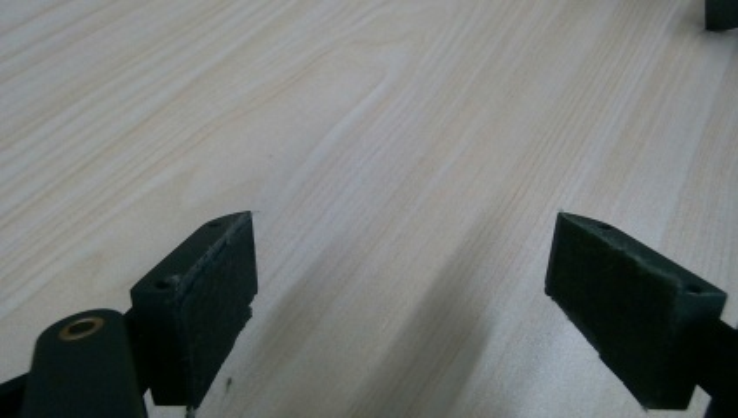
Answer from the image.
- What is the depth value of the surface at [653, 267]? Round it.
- approximately 3 inches
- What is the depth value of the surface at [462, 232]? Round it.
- approximately 5 inches
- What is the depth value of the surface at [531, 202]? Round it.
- approximately 6 inches
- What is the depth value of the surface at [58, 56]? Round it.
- approximately 6 inches
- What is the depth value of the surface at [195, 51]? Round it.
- approximately 6 inches
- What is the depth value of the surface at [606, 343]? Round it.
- approximately 3 inches
